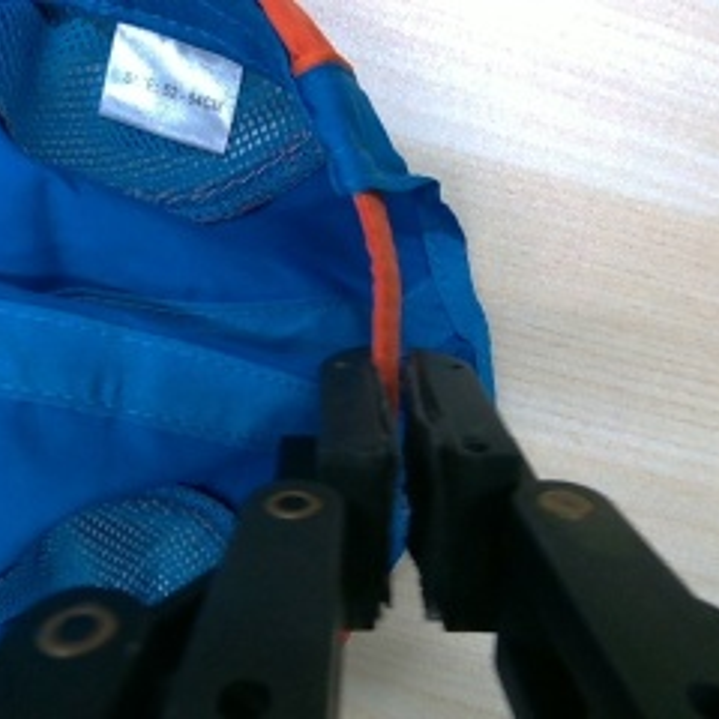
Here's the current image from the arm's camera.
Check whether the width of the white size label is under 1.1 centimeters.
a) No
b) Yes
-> a)
